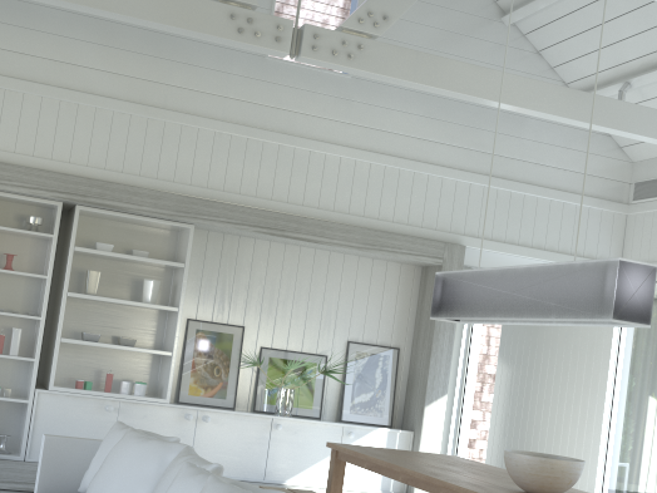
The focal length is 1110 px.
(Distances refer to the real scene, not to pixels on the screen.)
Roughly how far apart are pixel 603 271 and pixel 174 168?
4.72 m

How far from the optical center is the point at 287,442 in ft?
29.9

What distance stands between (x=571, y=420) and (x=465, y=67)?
4.63 metres

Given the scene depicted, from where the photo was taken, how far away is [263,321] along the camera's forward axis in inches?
369

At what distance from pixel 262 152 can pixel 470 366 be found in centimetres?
502

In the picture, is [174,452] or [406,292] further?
[406,292]

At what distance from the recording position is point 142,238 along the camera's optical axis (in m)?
9.23

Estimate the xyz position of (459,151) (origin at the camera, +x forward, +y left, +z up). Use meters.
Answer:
(9.69, -1.15, 0.83)

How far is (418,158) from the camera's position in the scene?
9556mm

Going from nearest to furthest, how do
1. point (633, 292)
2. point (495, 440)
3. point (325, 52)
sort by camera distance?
point (633, 292) < point (325, 52) < point (495, 440)

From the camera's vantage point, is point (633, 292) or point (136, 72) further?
point (136, 72)

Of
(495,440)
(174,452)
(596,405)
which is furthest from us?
(495,440)

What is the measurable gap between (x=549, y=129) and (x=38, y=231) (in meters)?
4.56

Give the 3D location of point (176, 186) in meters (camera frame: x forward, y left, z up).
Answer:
(8.84, 1.21, 0.47)

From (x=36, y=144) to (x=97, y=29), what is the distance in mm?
1024

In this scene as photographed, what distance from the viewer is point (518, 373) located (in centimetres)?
1166

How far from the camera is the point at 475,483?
5.36 metres

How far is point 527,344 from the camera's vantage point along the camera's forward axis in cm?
1158

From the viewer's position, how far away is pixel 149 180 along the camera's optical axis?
8.76 meters

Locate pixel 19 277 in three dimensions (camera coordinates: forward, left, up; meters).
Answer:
(8.80, 2.44, -0.25)

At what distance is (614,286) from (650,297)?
0.18m

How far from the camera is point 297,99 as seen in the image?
9222 millimetres
